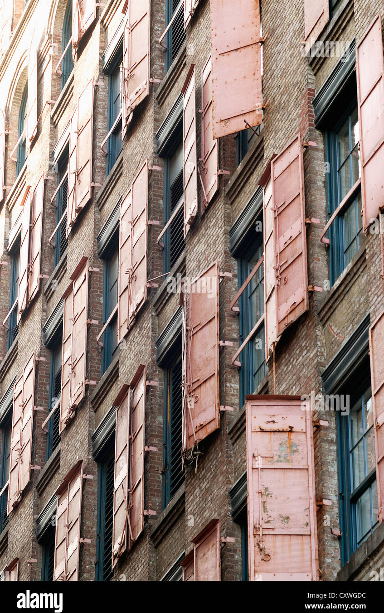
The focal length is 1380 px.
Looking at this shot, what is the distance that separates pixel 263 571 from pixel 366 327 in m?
2.97

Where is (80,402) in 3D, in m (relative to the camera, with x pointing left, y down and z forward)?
(2.04, 1.76, 25.26)

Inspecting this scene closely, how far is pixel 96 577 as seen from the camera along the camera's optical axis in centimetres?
2322

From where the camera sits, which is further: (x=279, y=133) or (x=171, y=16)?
(x=171, y=16)

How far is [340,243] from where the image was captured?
55.0 feet

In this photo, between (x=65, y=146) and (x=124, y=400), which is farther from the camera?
(x=65, y=146)

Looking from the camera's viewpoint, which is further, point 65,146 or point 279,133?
point 65,146

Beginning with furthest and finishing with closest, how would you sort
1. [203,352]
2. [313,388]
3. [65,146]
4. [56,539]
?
[65,146], [56,539], [203,352], [313,388]

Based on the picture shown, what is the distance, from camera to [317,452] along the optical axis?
15860 millimetres

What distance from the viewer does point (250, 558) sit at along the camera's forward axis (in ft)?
50.8

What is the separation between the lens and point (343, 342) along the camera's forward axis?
620 inches

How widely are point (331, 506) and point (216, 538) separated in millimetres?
2667

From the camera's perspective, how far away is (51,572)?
26.2m

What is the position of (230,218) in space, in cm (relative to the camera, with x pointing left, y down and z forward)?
(-56, -129, 2005)

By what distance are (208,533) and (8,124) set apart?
21.3 m

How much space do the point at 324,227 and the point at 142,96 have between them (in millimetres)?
8756

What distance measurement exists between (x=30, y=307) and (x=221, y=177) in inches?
454

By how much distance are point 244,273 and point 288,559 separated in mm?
5437

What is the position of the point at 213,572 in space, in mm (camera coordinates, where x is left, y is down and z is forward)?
(-278, 3399, 17578)

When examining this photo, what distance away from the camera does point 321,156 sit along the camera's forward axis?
57.4 ft

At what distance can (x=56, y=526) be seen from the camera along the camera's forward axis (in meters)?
24.9

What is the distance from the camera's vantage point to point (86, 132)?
92.6 ft
